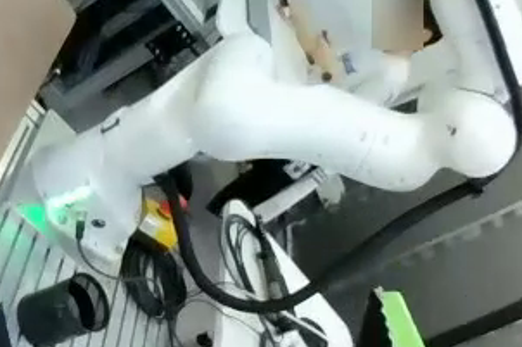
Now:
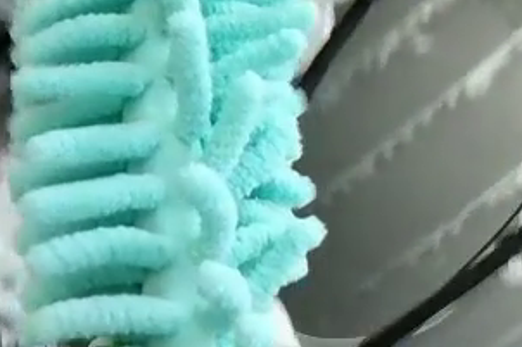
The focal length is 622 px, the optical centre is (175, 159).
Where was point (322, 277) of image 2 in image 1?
hidden
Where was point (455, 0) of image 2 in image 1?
out of view
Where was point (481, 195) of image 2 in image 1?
out of view
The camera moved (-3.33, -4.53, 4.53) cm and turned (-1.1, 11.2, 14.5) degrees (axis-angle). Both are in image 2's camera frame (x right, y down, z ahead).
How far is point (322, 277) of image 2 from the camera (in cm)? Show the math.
Match in image 1: hidden, so can't triangulate
Estimated depth ≈ 283.1 cm
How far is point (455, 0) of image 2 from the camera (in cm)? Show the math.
Match in image 1: out of view, so can't triangulate
Estimated depth ≈ 307.0 cm
